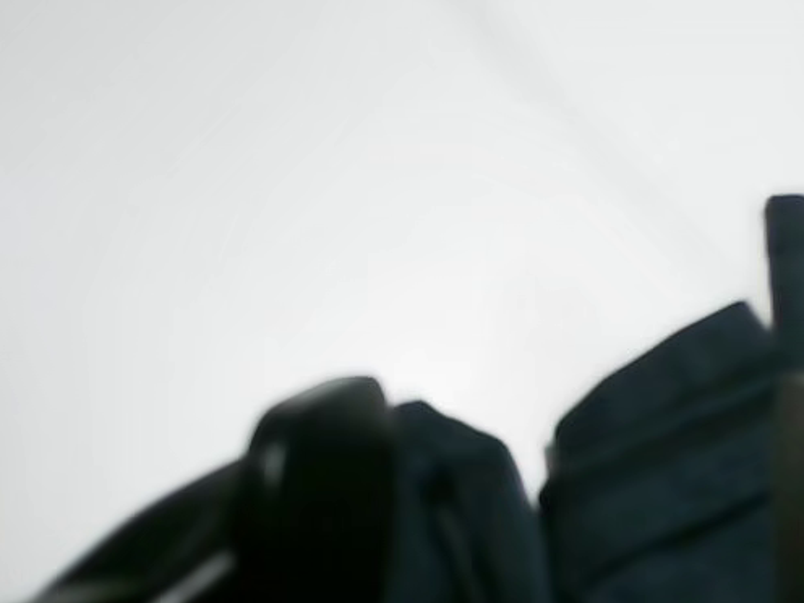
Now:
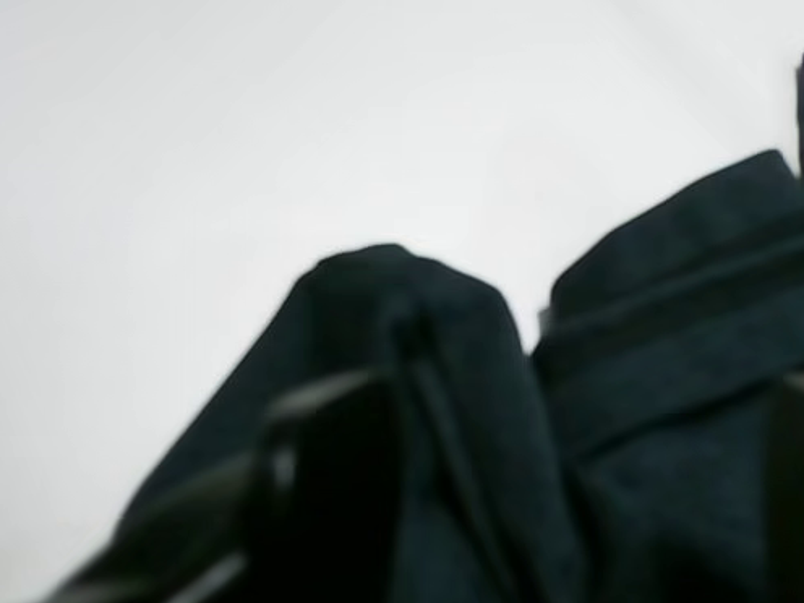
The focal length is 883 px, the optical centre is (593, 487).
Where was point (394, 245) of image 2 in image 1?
[414, 404]
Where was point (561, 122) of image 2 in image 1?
[553, 282]
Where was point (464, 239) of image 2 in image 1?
[473, 392]
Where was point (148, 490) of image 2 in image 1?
out of view
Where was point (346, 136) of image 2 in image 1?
[370, 312]
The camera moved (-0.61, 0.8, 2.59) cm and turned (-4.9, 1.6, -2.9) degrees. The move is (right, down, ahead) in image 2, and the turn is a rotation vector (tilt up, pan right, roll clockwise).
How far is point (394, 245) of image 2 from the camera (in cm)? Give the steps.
Match in image 1: (414, 404)
Lens distortion: small
Without the rotation = (414, 404) rotated by (4.9, -1.6, 2.9) degrees = (392, 316)
Disparity in y = 316 − 245 = 71 px
Pixels from centre = 316 − 487 = -171 px
Depth = (focal length × move down − pixels from centre × move ahead) ÷ disparity = (883 × 0.8 − (-171) × 2.59) ÷ 71 = (706.4 − (-442.89)) ÷ 71 = 1149.29 ÷ 71 = 16.2 cm
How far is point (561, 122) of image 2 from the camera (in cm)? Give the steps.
Match in image 1: (553, 282)
Lens distortion: small
Without the rotation = (553, 282) rotated by (4.9, -1.6, 2.9) degrees = (540, 198)
Disparity in y = 198 − 122 = 76 px
Pixels from centre = 198 − 487 = -289 px
Depth = (focal length × move down − pixels from centre × move ahead) ÷ disparity = (883 × 0.8 − (-289) × 2.59) ÷ 76 = (706.4 − (-748.51)) ÷ 76 = 1454.91 ÷ 76 = 19.1 cm
